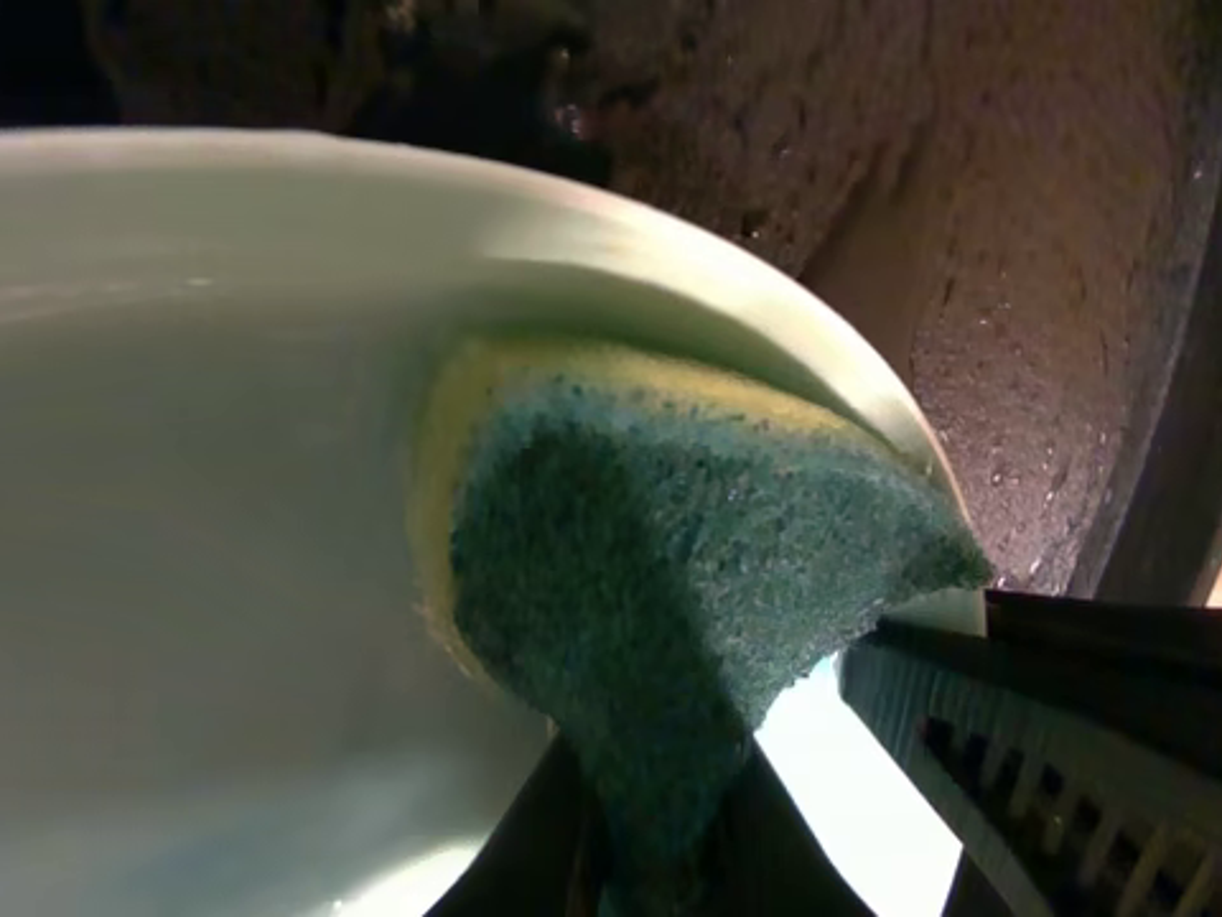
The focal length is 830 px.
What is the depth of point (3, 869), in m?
0.067
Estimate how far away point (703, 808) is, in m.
0.074
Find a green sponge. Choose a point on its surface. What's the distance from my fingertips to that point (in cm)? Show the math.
Where the fingertips would meet: pixel (645, 753), depth ≈ 9.5 cm
Green sponge: pixel (660, 551), depth ≈ 6.9 cm
Forward = object depth − fingertip depth = 6.9 − 9.5 = -2.6 cm
Right of the fingertips ≈ 0.2 cm
Down from the fingertips ≈ -2.6 cm
Total distance = √(forward² + right² + down²) = √((-2.6)² + 0.2² + (-2.6)²) = 3.7 cm
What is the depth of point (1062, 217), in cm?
13.2
